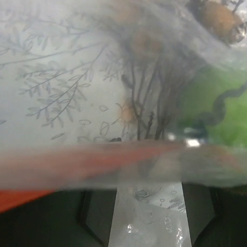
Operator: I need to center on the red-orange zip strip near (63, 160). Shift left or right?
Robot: left
